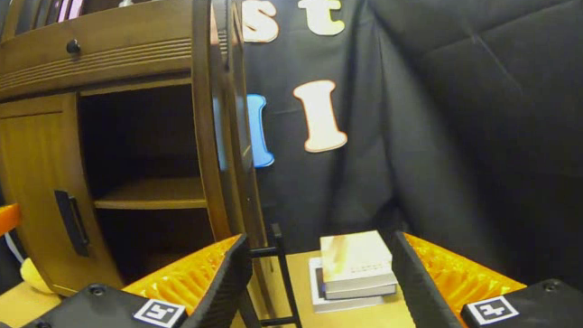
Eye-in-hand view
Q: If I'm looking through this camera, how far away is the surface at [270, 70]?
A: 1126 mm
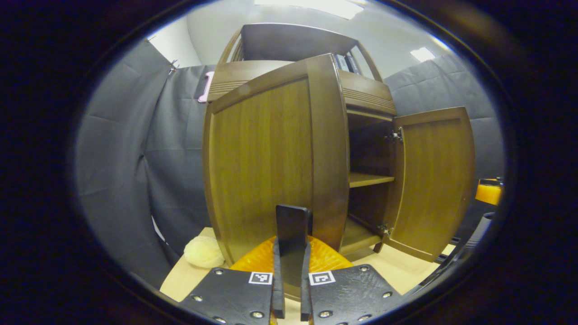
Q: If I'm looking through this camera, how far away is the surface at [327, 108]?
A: 123 mm
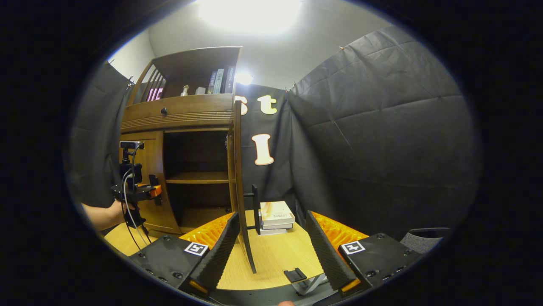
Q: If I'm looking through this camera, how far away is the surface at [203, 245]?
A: 65 mm
